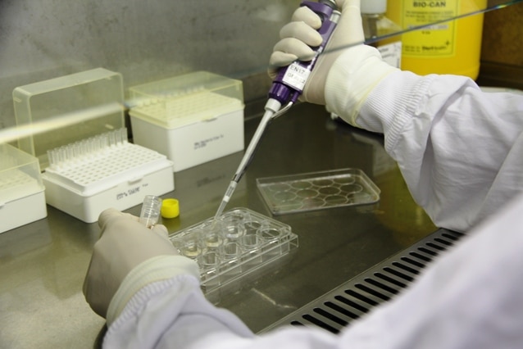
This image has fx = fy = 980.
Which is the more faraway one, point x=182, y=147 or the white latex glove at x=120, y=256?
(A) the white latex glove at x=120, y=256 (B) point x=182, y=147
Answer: B
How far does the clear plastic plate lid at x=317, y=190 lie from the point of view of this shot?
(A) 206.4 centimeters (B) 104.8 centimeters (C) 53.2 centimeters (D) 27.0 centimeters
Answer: B
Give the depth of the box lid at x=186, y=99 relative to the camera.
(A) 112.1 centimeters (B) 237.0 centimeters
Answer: A
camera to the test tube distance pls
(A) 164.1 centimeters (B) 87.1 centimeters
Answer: B
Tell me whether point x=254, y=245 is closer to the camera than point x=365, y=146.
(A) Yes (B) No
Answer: A
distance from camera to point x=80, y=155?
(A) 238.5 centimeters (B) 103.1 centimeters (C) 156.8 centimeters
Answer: B
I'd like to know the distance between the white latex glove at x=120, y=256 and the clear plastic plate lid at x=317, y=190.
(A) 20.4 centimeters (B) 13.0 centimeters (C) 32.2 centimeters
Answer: C
